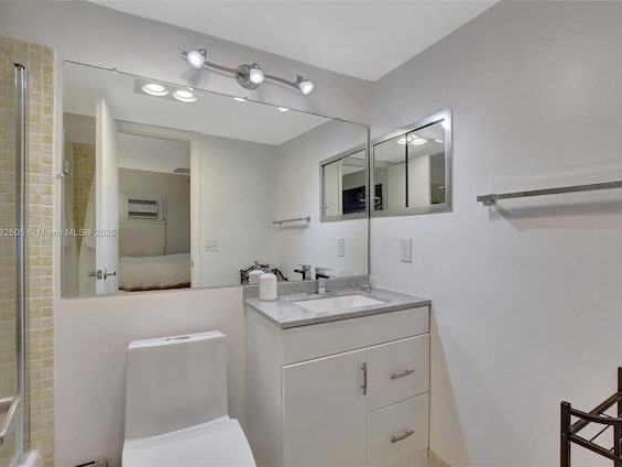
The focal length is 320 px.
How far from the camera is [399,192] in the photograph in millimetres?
1971

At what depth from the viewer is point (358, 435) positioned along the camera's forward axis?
1.49 metres

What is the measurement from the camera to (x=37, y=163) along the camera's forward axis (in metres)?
1.39

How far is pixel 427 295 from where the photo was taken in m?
1.75

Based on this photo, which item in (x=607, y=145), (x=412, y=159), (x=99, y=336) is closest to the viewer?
(x=607, y=145)

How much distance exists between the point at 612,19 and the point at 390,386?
5.63ft

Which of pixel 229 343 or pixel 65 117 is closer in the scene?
pixel 65 117

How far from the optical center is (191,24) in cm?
163

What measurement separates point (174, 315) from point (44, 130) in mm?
985

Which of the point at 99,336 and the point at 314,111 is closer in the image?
the point at 99,336

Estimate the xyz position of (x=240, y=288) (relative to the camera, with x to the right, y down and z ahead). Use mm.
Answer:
(-390, 305, 1800)

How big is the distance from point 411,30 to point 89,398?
7.70ft

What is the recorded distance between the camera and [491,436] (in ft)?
4.62

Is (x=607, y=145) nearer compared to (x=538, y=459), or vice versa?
(x=607, y=145)

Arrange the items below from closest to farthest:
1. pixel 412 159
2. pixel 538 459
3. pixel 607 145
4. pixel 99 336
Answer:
pixel 607 145
pixel 538 459
pixel 99 336
pixel 412 159

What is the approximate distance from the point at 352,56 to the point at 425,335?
166 centimetres

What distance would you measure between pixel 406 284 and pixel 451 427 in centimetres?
76

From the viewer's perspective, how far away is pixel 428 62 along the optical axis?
5.71 ft

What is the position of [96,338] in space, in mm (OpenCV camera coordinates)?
(-972, 478, 1495)

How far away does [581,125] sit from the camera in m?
1.11

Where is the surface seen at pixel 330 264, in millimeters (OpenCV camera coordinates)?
(136, 209, 2107)

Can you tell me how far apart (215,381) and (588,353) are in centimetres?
153

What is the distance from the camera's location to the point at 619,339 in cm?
102
